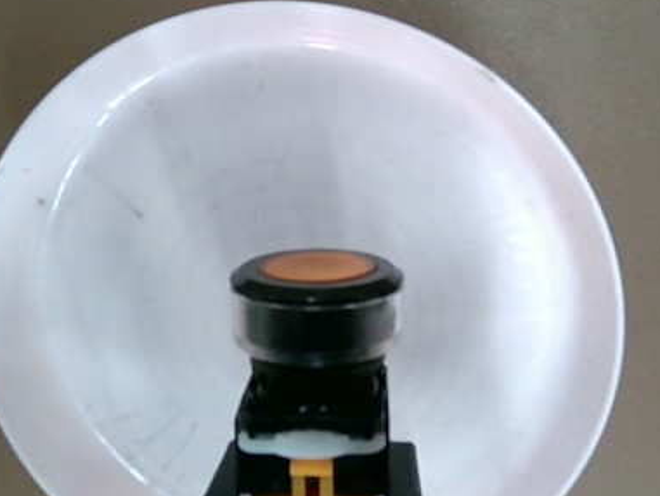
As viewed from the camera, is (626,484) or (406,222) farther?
(626,484)

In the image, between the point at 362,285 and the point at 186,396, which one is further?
the point at 186,396

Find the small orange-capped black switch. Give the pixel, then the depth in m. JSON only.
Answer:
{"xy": [316, 344], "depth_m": 0.123}

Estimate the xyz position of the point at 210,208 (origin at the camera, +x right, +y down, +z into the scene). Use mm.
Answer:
(-35, -11, 199)

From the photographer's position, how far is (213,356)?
0.696 ft

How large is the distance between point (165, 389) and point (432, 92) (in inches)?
4.87

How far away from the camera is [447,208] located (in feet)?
0.627

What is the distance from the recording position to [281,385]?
0.129 metres

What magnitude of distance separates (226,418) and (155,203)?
7.2cm

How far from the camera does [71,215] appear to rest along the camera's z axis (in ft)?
0.664

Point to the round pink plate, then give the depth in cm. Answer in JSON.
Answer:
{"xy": [125, 257], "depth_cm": 20.6}

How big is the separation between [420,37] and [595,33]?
5.1 cm

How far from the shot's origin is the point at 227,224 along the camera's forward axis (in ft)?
0.655

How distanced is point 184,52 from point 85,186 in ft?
0.165

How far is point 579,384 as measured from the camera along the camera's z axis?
7.60 inches

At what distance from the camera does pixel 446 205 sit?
19.1 centimetres

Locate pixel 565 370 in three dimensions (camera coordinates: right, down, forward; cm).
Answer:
(7.0, 3.6, 19.5)

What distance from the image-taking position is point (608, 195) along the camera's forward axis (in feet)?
0.627

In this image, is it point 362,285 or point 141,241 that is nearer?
point 362,285
